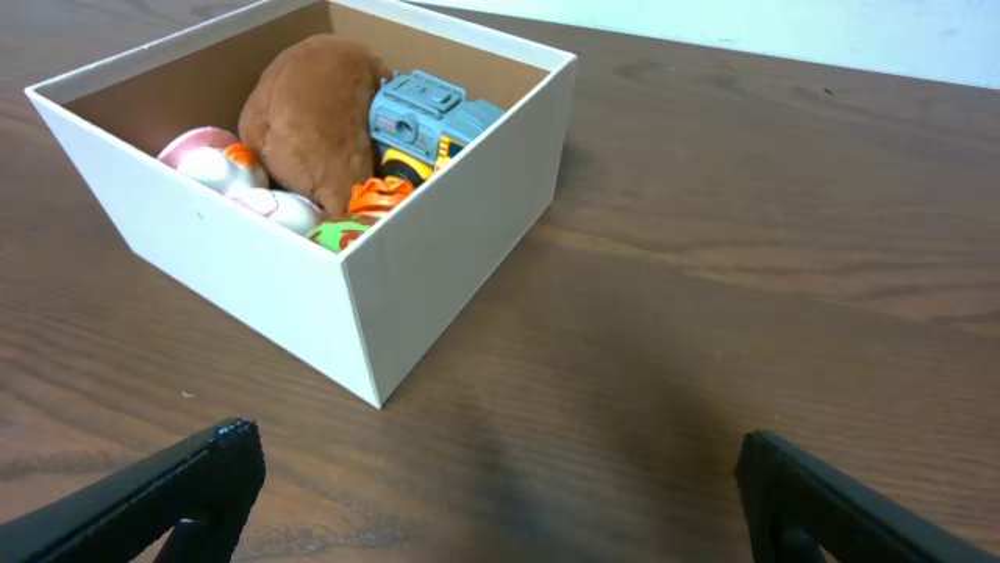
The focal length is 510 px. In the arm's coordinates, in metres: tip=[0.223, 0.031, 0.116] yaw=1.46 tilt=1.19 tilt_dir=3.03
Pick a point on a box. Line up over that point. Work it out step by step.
Box: at (360, 305)
Where the gripper would land: below the image
Gap right in the image ≈ -0.049 m
Gap up in the image ≈ 0.080 m
Image right, in the arm's axes = (cos(yaw), sin(yaw)) = (cos(1.46), sin(1.46)) = (0.111, 0.994)
Image up, in the arm's axes = (-sin(yaw), cos(yaw)) = (-0.994, 0.111)
Move = gap right * image right + gap up * image up = -0.049 * (0.111, 0.994) + 0.080 * (-0.994, 0.111) = (-0.085, -0.040) m
Goal = tip + move = (0.223, 0.031) + (-0.085, -0.040) = (0.138, -0.009) m
Length of the move = sqrt((-0.085)^2 + (-0.040)^2) = 0.094 m
Lined up to begin with (within 0.02 m)? 0.094 >= 0.02, so no
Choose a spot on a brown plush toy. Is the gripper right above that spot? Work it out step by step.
Brown plush toy: at (303, 118)
Where the gripper would land: below the image
Gap right in the image ≈ -0.105 m
Gap up in the image ≈ 0.210 m
Image right, in the arm's axes = (cos(yaw), sin(yaw)) = (cos(1.46), sin(1.46)) = (0.111, 0.994)
Image up, in the arm's axes = (-sin(yaw), cos(yaw)) = (-0.994, 0.111)
Move = gap right * image right + gap up * image up = -0.105 * (0.111, 0.994) + 0.210 * (-0.994, 0.111) = (-0.220, -0.081) m
Goal = tip + move = (0.223, 0.031) + (-0.220, -0.081) = (0.003, -0.050) m
Length of the move = sqrt((-0.220)^2 + (-0.081)^2) = 0.234 m
Lined up (within 0.02 m)? 0.234 >= 0.02, so no
